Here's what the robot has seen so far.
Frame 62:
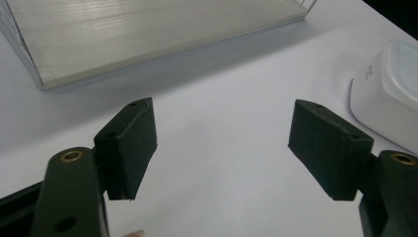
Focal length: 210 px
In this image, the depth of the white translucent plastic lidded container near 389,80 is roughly 8.8 inches.
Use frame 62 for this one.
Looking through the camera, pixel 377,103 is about 9.3 inches away.
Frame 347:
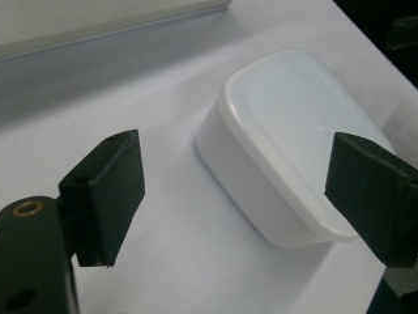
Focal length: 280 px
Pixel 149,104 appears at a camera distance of 8.7 inches.
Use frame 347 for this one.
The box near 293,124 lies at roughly 7.0 inches from the camera.
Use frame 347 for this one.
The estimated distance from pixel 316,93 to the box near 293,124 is 1.7 inches.
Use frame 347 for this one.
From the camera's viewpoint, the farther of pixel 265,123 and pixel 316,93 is pixel 316,93.
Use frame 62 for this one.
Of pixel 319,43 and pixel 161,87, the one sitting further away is pixel 319,43.
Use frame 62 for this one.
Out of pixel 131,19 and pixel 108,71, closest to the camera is pixel 108,71.
